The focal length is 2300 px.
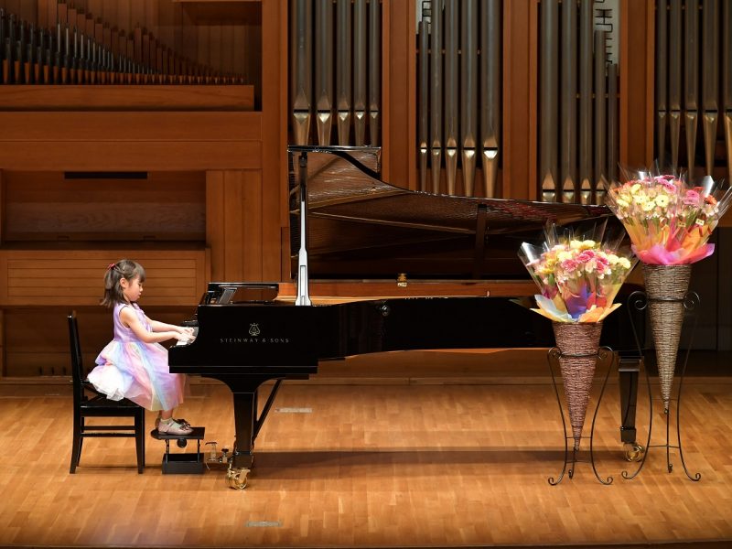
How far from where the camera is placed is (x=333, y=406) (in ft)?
41.8

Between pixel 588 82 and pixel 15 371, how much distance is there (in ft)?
13.1

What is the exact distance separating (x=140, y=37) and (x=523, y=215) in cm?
400

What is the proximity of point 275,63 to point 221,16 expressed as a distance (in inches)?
28.5

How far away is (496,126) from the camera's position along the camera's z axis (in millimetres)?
13750

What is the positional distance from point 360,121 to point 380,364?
153 centimetres

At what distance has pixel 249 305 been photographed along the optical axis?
918cm

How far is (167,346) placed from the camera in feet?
47.7

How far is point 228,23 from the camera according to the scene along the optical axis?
14598 mm

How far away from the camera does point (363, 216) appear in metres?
10.8

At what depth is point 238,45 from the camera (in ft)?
48.0

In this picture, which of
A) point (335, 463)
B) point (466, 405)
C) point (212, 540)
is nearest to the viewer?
point (212, 540)

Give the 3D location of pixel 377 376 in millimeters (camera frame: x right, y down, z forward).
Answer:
(70, 624, 14066)

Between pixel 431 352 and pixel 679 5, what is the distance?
8.42ft

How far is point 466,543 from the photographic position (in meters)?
7.94

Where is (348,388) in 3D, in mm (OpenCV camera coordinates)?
(-107, 684, 13804)

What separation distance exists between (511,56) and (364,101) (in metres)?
0.93

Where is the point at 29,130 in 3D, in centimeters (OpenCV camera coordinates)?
(-202, -86, 1379)

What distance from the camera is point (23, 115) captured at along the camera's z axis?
45.1 feet

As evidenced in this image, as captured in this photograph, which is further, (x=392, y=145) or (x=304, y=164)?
(x=392, y=145)

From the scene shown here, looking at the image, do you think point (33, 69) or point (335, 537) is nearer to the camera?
point (335, 537)

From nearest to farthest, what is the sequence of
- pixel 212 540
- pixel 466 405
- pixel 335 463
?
pixel 212 540 → pixel 335 463 → pixel 466 405

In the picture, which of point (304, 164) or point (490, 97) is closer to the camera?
point (304, 164)
